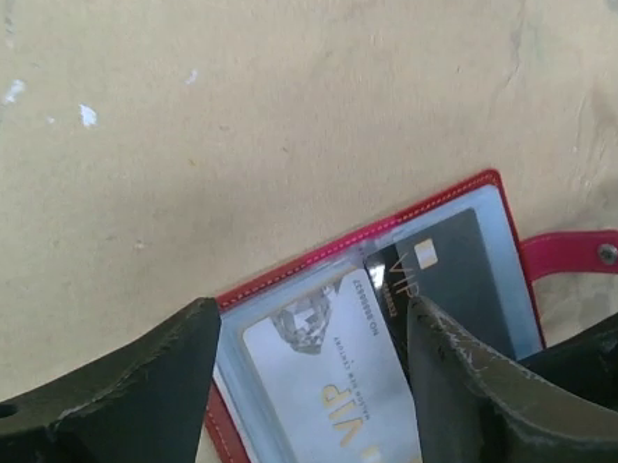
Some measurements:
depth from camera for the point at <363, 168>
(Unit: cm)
22.1 cm
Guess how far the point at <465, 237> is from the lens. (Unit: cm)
22.9 cm
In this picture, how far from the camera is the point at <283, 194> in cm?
20.9 cm
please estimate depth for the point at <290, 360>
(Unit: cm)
20.4 cm
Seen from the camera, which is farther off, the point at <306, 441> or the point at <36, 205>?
The point at <306, 441>
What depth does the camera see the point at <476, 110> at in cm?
24.0 cm
